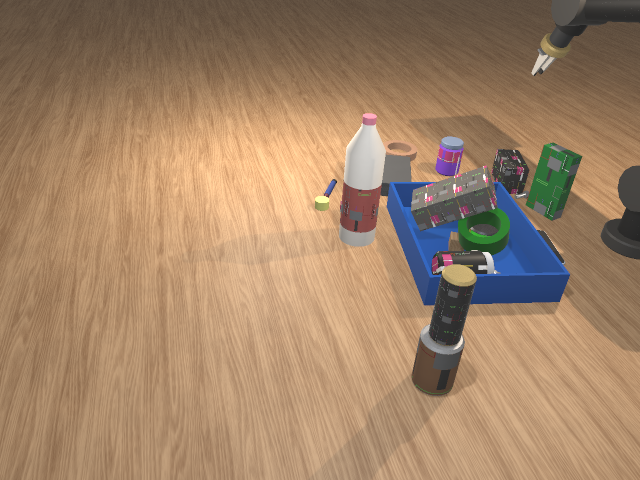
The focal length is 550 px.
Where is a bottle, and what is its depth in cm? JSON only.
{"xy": [362, 184], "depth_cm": 122.8}
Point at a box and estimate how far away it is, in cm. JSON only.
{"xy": [453, 198], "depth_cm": 124.2}
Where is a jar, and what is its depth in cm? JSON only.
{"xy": [449, 156], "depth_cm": 161.0}
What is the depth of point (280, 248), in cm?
130.0
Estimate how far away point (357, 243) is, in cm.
131.8
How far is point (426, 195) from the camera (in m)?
1.305
